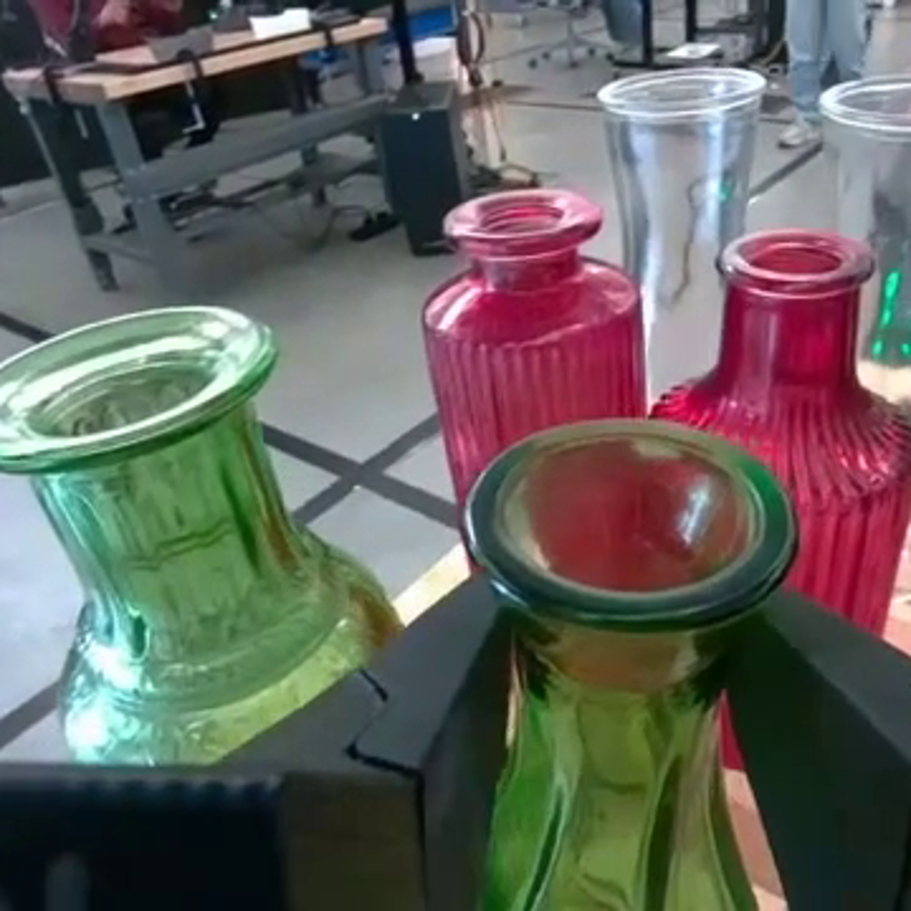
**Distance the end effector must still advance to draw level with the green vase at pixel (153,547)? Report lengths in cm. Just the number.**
1.9

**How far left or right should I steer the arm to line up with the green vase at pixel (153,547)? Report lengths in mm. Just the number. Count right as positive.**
-73

